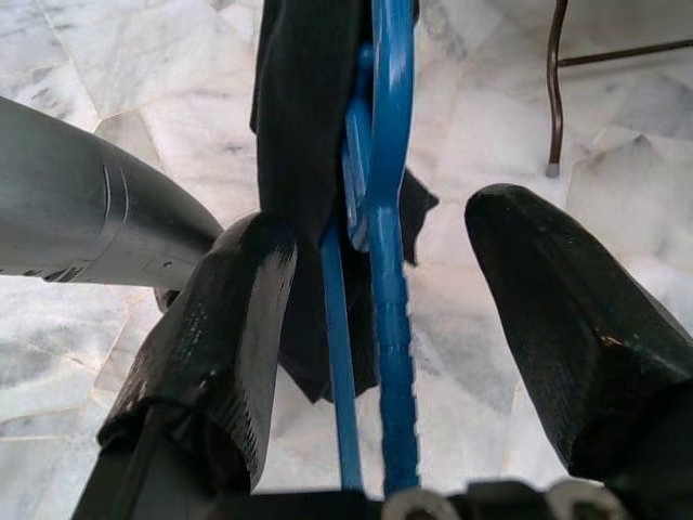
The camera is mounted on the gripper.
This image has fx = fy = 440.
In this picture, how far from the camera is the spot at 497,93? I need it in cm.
100.5 cm
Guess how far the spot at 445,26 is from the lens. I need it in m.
1.122 m
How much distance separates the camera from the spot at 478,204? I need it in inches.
3.9 in
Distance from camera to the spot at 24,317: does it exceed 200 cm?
no
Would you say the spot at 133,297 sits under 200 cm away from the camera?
yes
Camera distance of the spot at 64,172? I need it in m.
0.225 m
